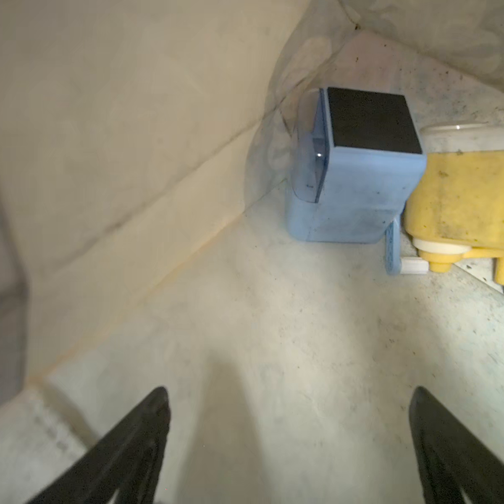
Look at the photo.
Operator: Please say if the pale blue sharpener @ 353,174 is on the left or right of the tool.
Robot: Right.
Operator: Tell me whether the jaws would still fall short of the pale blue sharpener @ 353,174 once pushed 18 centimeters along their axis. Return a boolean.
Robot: False
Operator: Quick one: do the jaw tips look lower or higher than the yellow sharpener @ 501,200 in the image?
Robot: Lower.
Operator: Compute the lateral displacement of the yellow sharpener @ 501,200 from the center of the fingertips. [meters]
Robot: Right: 0.122 meters.
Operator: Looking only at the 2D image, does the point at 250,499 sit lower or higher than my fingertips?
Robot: Lower.
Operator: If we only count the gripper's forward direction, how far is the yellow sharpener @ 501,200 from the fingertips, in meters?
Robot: 0.094 meters.
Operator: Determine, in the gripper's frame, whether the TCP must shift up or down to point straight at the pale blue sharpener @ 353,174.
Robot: Up.
